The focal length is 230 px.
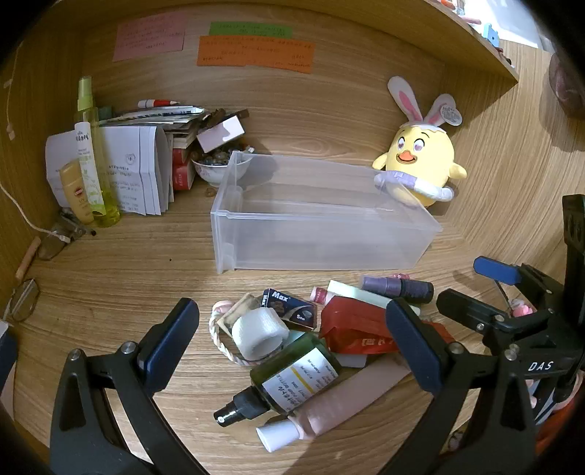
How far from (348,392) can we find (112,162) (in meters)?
0.373

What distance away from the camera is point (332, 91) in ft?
1.194

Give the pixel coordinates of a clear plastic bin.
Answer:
(322, 234)

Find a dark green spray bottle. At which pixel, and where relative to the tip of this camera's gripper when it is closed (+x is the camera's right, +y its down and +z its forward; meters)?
(289, 376), offset (-0.001, 0.050, -0.015)

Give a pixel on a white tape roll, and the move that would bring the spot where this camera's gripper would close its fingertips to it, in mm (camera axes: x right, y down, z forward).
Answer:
[260, 334], offset (-22, 33, 13)

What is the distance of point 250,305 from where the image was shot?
180 millimetres

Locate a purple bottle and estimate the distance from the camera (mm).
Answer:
[399, 287], 218 mm

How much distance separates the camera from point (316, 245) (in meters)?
0.222

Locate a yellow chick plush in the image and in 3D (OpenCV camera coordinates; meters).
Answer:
[421,164], at (0.235, -0.130, 0.346)

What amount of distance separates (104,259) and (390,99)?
0.578 meters

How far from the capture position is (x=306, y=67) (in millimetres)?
326

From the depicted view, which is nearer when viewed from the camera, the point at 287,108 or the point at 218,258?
the point at 218,258

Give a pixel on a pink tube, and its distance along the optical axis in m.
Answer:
[340, 402], 0.129 m

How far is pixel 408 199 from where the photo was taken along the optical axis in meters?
0.293

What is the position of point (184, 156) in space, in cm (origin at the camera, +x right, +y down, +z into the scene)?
(-16.4, -12.2, 30.0)

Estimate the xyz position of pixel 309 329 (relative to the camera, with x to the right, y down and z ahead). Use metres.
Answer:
(0.016, 0.084, 0.189)

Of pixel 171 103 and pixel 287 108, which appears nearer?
pixel 171 103

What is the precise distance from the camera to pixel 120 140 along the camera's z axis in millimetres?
206

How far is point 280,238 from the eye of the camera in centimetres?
21.0

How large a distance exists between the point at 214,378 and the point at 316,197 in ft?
0.984

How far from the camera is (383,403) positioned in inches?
5.37

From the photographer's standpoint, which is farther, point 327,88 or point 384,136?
point 384,136

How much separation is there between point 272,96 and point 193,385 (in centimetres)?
43.4
